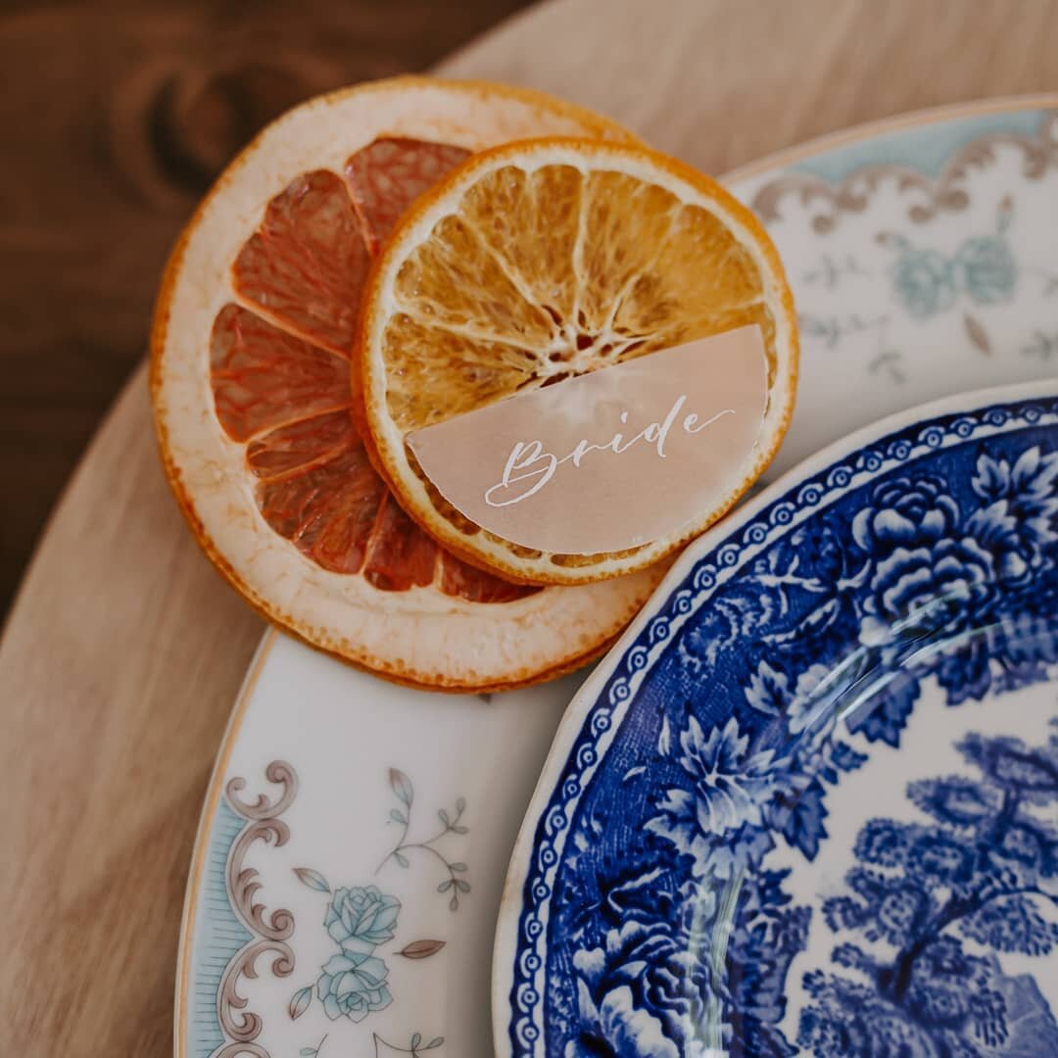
What's the camera's distance to the semicircular place card (cm)? about 26.6 centimetres
